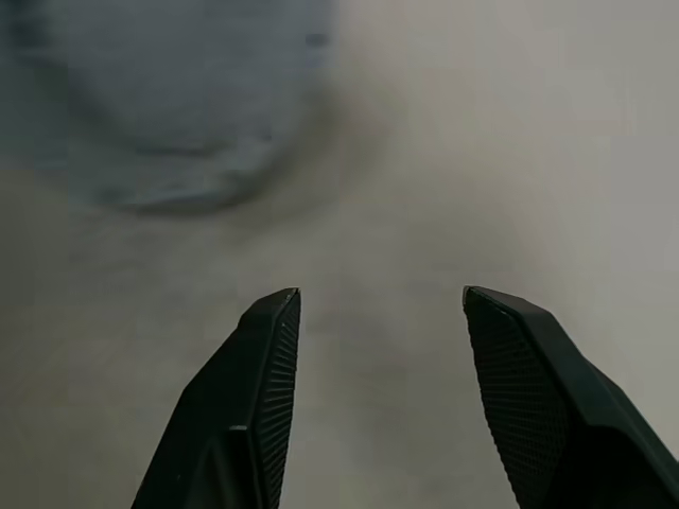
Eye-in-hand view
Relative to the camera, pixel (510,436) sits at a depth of 7.4 cm.
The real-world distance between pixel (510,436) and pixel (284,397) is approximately 4.1 cm.
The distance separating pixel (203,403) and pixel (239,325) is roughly 1.7 cm.
